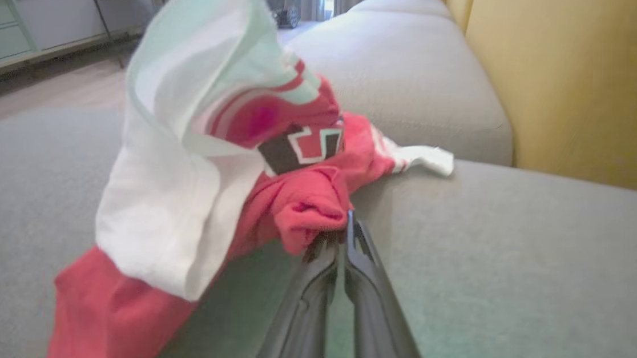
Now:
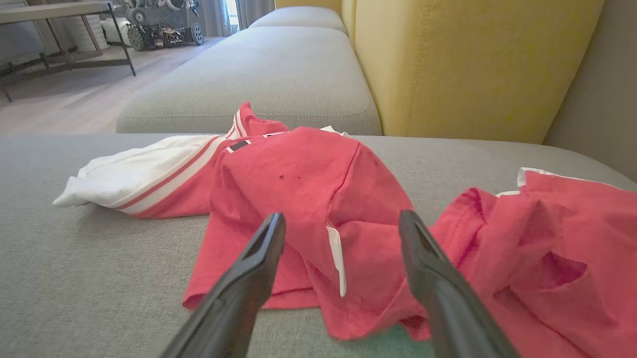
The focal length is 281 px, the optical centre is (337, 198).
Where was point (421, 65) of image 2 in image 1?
[616, 78]
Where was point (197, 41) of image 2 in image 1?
[291, 25]
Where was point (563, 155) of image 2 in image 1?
out of view
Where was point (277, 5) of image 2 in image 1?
out of view
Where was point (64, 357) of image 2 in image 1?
out of view
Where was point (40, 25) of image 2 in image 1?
out of view
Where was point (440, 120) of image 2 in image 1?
[621, 158]
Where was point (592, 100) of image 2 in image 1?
out of view
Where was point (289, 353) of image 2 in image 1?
out of view
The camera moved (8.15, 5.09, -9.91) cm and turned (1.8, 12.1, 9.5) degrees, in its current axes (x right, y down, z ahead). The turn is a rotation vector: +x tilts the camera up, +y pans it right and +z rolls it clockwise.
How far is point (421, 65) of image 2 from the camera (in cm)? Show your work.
Same point in image 1: (616, 78)
Lens distortion: too large to triangulate
Estimated depth ≈ 46.8 cm
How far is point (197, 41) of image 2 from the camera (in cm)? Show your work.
Same point in image 1: (291, 25)
Lens distortion: small
Without the rotation = (291, 25) rotated by (-1.8, -12.1, -9.5) degrees = (199, 41)
Parallax in x = 199 - 197 = 2 px, too small to triangulate
Estimated depth ≈ 283.5 cm
